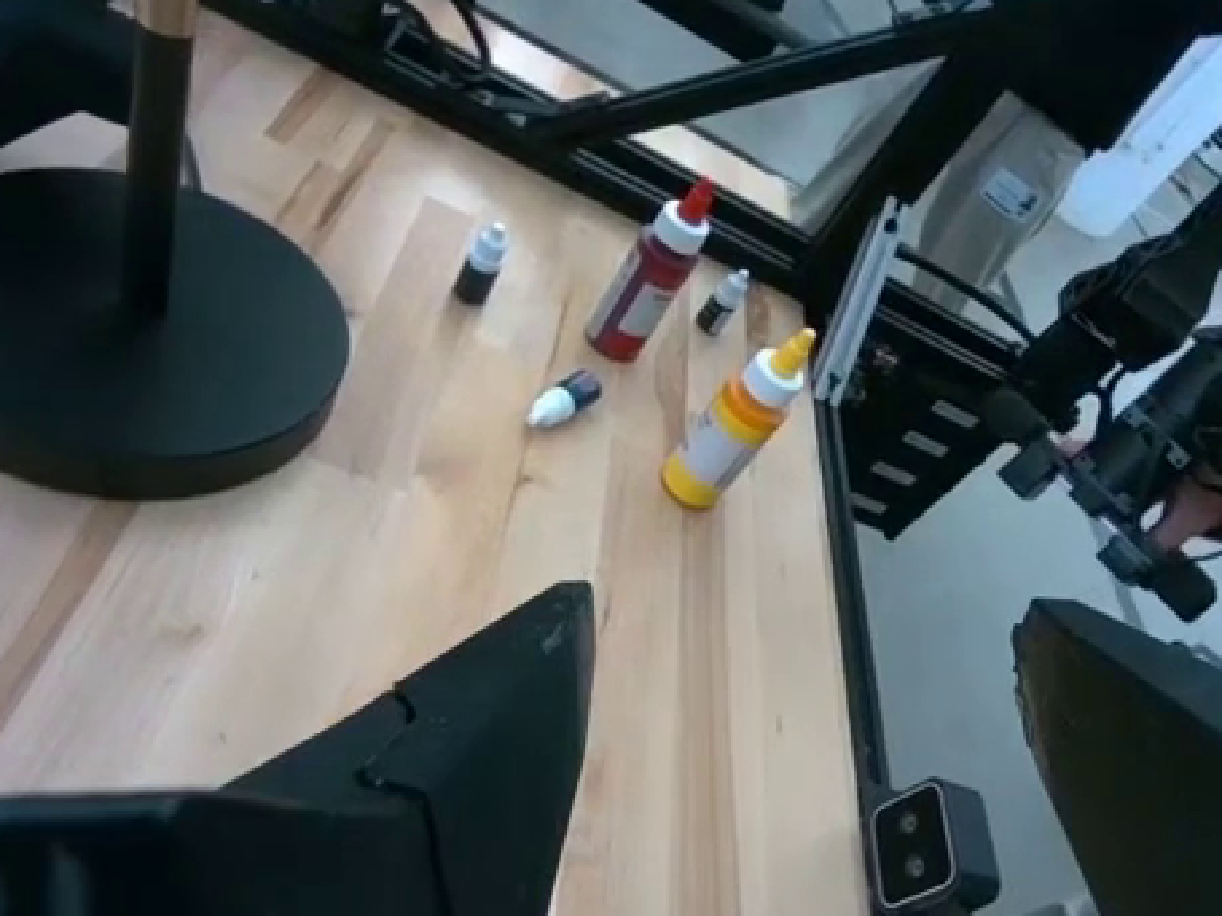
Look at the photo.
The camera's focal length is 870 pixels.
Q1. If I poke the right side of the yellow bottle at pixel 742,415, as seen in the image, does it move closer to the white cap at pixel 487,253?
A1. yes

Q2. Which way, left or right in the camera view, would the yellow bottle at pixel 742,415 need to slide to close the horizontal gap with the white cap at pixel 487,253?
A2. left

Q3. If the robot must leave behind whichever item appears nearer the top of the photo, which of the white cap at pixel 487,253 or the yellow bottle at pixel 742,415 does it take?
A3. the yellow bottle

